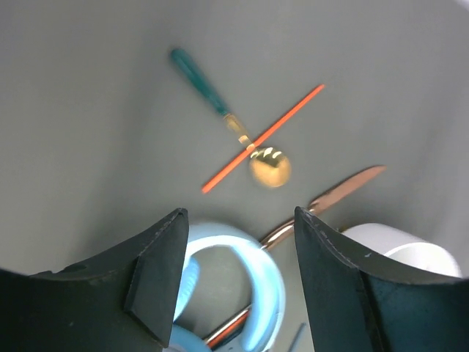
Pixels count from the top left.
- Quick one: is the orange chopstick at pixel (x=217, y=179) leftward of the tool tip?
A. No
B. Yes
- B
- Lateral shift needed to align the end effector with the gold spoon?
A. 3.5 cm left
B. 3.5 cm right
- B
- Along the gripper's axis, how far is the gold spoon ahead of the jaws?
A. 3.4 cm
B. 6.7 cm
C. 13.1 cm
- C
